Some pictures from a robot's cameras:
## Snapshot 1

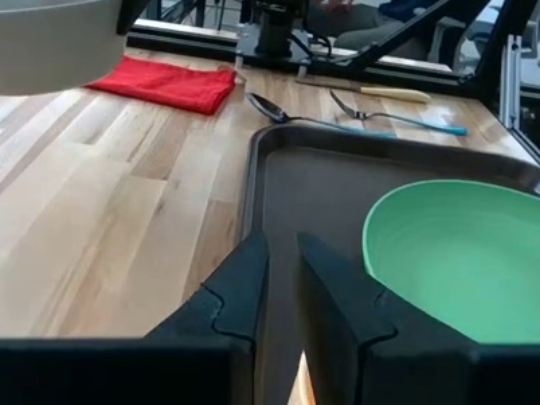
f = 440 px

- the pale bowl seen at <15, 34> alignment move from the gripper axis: 165 mm left, 49 mm up.
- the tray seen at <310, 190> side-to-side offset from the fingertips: 55 mm right.
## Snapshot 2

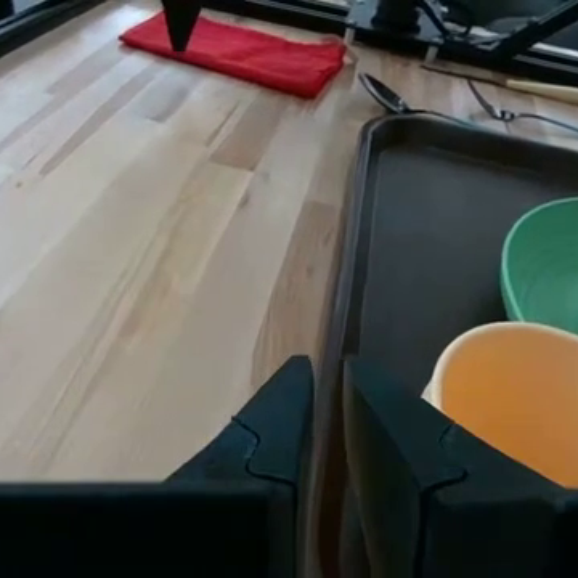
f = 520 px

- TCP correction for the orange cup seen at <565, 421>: 91 mm right, 52 mm down.
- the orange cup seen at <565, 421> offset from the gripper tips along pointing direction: 64 mm.
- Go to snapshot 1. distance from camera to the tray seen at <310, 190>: 450 mm.
